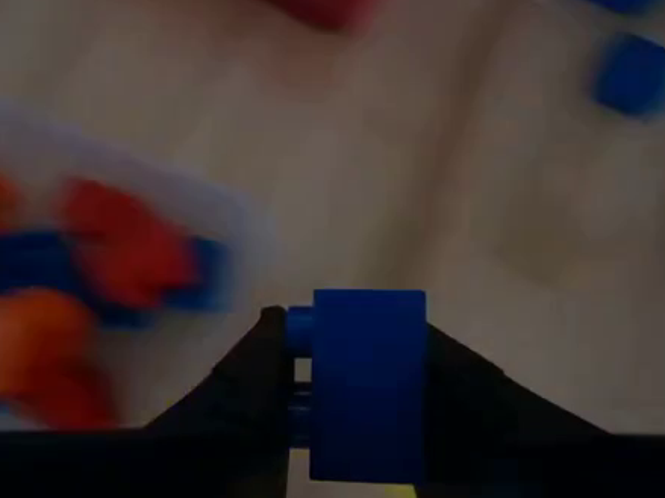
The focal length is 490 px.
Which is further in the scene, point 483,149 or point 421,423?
point 483,149

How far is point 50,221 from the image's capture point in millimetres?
221

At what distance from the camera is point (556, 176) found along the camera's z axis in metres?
0.269

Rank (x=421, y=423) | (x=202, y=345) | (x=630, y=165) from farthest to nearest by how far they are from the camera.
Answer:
(x=630, y=165) → (x=202, y=345) → (x=421, y=423)

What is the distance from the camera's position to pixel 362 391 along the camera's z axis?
83mm

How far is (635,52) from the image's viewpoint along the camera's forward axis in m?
0.264

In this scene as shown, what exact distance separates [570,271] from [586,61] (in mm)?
121

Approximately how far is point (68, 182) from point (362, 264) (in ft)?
0.449

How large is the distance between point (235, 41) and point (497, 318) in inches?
7.68

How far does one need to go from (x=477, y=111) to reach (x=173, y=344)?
0.646 ft

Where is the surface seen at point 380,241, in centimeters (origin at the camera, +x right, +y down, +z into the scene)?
(2.4, -0.4, 24.7)

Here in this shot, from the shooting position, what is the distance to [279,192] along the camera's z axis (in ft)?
0.796

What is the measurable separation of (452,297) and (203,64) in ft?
0.566

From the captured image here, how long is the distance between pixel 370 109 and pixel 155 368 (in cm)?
16.7

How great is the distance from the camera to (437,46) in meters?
0.270

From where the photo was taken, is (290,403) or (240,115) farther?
(240,115)

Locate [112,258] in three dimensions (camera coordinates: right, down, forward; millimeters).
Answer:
(-80, 3, 173)

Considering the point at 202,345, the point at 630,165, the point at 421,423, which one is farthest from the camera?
the point at 630,165

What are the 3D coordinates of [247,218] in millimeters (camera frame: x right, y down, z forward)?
(-42, -15, 238)

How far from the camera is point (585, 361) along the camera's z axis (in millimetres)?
255

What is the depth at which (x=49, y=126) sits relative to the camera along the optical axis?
229 millimetres

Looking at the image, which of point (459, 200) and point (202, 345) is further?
point (459, 200)

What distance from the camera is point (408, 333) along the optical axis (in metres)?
0.085
